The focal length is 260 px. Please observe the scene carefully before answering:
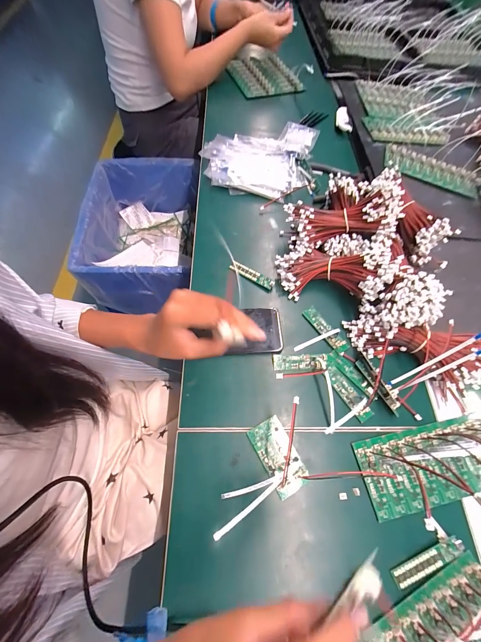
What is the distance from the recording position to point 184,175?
0.762m

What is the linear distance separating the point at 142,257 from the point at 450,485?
2.637ft

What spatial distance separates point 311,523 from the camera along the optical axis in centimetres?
29.7

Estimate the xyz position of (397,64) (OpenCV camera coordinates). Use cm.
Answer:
(40.5, -66.4, 66.6)

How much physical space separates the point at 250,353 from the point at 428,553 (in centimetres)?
29.6

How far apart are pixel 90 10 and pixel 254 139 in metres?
2.026

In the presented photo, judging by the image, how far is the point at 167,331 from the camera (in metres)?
0.247

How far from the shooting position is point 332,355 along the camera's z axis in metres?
0.376

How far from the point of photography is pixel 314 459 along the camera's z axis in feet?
1.069

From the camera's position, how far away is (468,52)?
2.545 ft

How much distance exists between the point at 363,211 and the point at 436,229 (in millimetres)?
115

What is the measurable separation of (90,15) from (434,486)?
8.885 feet

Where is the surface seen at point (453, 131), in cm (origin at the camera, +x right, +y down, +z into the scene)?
(48.0, -42.8, 58.1)

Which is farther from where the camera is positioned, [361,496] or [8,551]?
[361,496]

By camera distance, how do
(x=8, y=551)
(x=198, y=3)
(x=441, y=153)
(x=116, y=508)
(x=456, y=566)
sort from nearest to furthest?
(x=8, y=551) → (x=456, y=566) → (x=116, y=508) → (x=441, y=153) → (x=198, y=3)

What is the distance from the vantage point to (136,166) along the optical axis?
2.463 feet

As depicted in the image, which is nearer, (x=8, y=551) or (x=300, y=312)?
(x=8, y=551)

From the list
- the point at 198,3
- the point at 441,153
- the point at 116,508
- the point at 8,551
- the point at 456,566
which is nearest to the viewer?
the point at 8,551

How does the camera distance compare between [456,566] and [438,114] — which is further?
[438,114]

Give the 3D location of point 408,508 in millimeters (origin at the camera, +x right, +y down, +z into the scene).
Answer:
(195, 219, 300)

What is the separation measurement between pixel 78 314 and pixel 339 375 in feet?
1.180

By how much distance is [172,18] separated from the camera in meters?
0.547

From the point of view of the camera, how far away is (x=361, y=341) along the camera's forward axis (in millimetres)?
381
